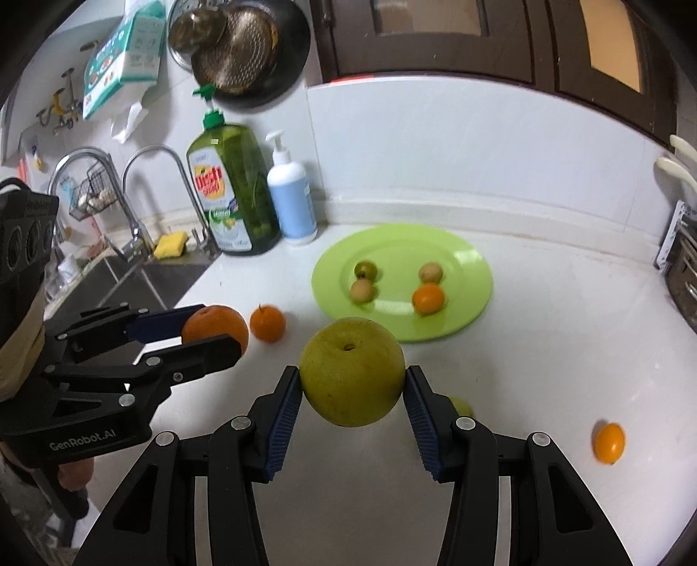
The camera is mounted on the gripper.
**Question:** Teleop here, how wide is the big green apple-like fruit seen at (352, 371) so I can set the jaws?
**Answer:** 4.5 centimeters

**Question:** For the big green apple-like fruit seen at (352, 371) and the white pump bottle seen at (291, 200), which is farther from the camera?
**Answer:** the white pump bottle

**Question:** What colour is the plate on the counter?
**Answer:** Light green

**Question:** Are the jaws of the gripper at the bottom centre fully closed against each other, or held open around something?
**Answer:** Held open around a fruit

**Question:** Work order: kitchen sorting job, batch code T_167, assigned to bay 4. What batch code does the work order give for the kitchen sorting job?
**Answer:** The batch code is T_167.

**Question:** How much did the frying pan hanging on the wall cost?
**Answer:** Can't tell from the photo

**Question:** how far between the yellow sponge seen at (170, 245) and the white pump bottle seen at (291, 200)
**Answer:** 36.5 centimeters

